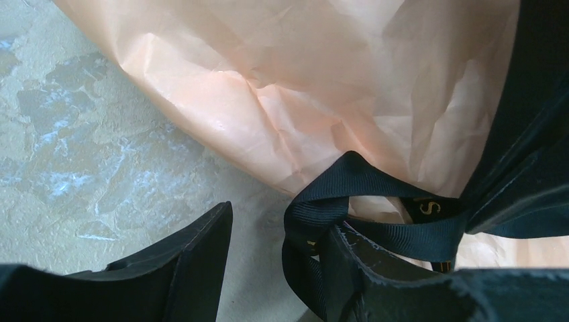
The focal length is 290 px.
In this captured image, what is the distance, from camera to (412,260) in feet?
0.412

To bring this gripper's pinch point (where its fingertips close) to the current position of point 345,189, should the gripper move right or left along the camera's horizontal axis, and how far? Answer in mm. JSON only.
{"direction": "right", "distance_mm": 29}

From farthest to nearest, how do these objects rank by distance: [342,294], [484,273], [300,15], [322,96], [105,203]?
[105,203] > [322,96] > [300,15] > [342,294] > [484,273]

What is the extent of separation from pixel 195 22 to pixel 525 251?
0.758ft

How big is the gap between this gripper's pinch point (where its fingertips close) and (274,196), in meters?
0.041

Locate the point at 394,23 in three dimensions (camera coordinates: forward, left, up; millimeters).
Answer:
(106, -39, 51)

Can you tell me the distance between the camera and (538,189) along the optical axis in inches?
3.80

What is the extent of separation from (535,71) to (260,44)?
9.3cm

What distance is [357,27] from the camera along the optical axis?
0.107 metres

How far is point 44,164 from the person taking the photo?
172 mm

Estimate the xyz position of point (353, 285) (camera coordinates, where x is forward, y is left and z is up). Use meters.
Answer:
(0.072, -0.016, -0.031)

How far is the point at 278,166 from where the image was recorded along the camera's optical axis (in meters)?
0.129

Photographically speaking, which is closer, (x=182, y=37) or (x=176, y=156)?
(x=182, y=37)

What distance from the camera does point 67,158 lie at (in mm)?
175

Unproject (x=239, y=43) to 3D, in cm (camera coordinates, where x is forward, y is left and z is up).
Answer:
(11.7, 2.0, 4.8)

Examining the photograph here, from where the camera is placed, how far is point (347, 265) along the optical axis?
0.258 feet

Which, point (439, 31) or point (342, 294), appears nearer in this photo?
point (342, 294)

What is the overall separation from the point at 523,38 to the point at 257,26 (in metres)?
0.088

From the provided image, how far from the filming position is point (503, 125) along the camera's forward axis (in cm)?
10.1

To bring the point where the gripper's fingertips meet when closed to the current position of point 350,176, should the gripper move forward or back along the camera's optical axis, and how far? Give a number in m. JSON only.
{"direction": "back", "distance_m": 0.033}

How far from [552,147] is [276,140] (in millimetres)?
95

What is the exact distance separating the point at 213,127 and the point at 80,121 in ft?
0.379

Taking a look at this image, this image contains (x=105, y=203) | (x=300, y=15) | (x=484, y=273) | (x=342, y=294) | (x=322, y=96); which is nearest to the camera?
(x=484, y=273)

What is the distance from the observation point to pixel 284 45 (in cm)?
11.6

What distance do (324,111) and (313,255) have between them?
6.3 cm

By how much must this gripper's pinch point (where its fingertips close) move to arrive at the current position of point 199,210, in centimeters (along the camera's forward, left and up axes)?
(3.1, 4.8, -0.6)

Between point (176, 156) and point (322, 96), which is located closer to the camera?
point (322, 96)
